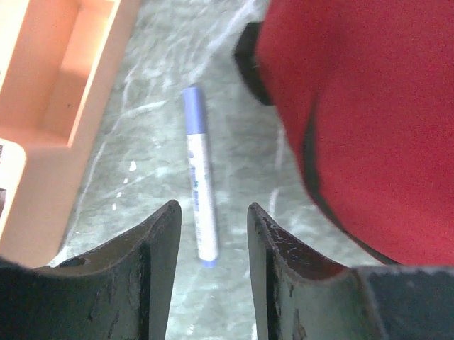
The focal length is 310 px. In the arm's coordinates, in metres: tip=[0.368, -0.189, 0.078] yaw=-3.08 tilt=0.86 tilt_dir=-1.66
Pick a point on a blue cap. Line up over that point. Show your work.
Blue cap: at (194, 111)
Spot straight below the gripper: (201, 193)
Offset right in the image ≈ -0.006 m
Offset up in the image ≈ 0.054 m
Image right, in the arm's axes = (cos(yaw), sin(yaw)) = (cos(-3.08), sin(-3.08)) = (-0.998, -0.062)
Image up, in the arm's axes = (-sin(yaw), cos(yaw)) = (0.062, -0.998)
Move = offset right · image right + offset up · image up = -0.006 · (-0.998, -0.062) + 0.054 · (0.062, -0.998) = (0.009, -0.054) m
Target = tip + move = (0.368, -0.189) + (0.009, -0.054) = (0.377, -0.243) m
Length of the move = √(0.009² + (-0.054)²) = 0.055 m
Lined up before the move (within 0.02 m)? 0.055 ≥ 0.02, so no
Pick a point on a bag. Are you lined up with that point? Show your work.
Bag: at (408, 120)
Spot straight below the gripper: (201, 193)
Offset right in the image ≈ 0.115 m
Offset up in the image ≈ 0.047 m
Image right, in the arm's axes = (cos(yaw), sin(yaw)) = (cos(-3.08), sin(-3.08)) = (-0.998, -0.062)
Image up, in the arm's axes = (-sin(yaw), cos(yaw)) = (0.062, -0.998)
Move = offset right · image right + offset up · image up = 0.115 · (-0.998, -0.062) + 0.047 · (0.062, -0.998) = (-0.112, -0.054) m
Target = tip + move = (0.368, -0.189) + (-0.112, -0.054) = (0.256, -0.243) m
Length of the move = √((-0.112)² + (-0.054)²) = 0.124 m
Lined up (within 0.02 m)? 0.124 ≥ 0.02, so no
